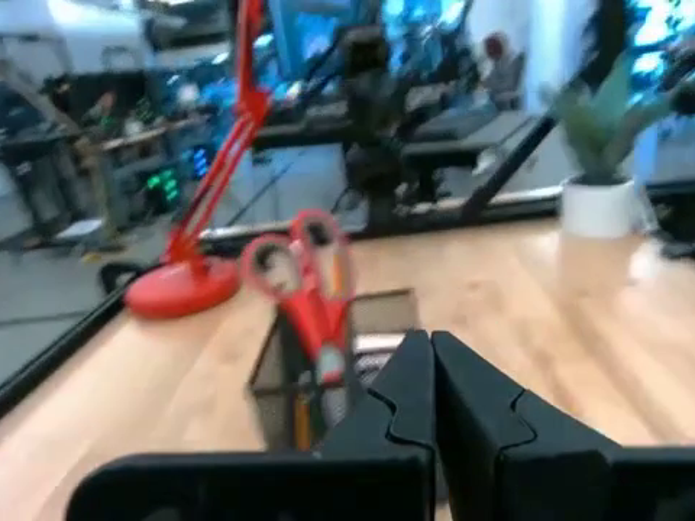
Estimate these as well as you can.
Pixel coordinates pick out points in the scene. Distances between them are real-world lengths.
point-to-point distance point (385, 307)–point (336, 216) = 15.4 in
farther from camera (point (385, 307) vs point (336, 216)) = point (336, 216)
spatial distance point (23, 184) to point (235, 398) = 165.7 in
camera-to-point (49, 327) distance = 105.1 in
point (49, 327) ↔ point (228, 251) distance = 95.0 in
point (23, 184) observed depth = 149.7 in
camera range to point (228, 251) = 30.1 in
